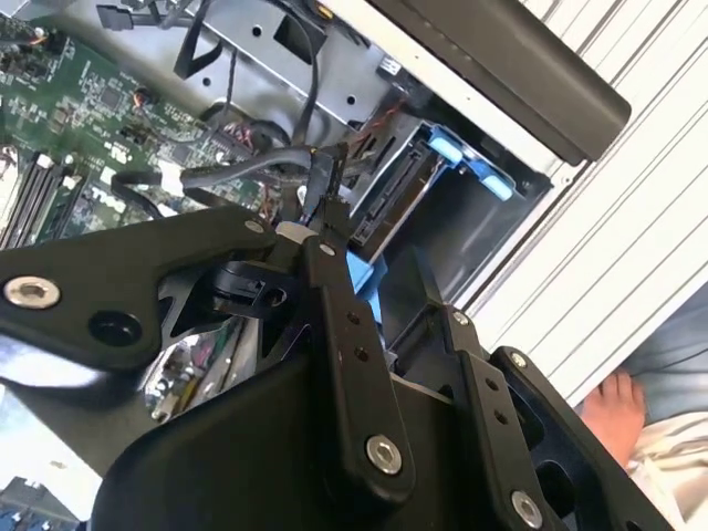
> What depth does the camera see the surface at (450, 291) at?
9.5 inches.
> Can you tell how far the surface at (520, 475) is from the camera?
2.9 inches.
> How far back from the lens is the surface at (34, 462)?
2.4 inches.
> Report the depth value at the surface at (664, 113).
14.2 inches.
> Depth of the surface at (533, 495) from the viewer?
2.8 inches.
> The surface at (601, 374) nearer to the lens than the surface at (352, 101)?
No.
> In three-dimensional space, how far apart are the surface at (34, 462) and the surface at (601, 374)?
20.6 inches.
